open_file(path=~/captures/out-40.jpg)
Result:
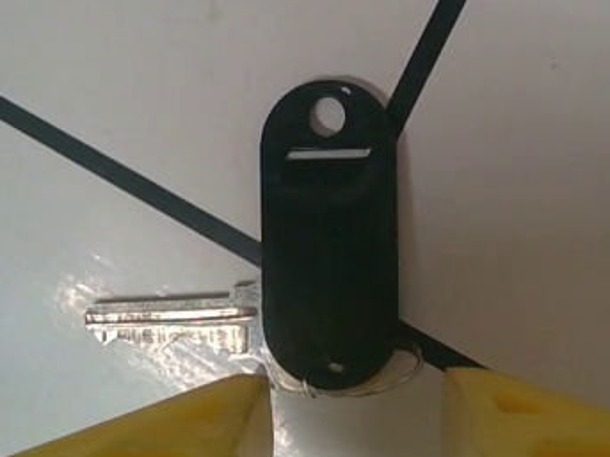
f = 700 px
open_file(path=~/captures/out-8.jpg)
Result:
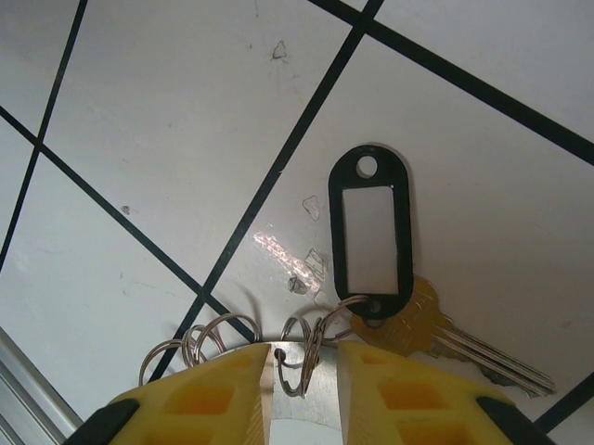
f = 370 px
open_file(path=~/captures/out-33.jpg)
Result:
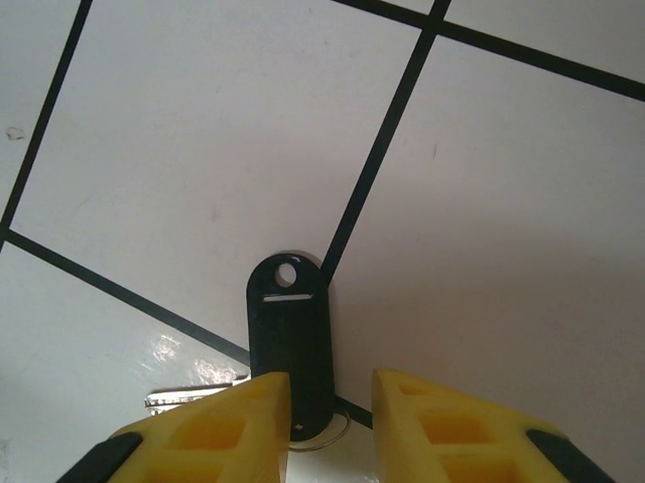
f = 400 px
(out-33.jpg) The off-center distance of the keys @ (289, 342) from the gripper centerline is 1.1 cm to the left.
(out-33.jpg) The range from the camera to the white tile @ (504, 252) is 9.7 cm.
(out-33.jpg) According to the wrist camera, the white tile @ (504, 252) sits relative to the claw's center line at 2.7 cm up.
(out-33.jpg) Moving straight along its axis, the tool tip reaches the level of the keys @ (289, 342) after 1.4 cm.
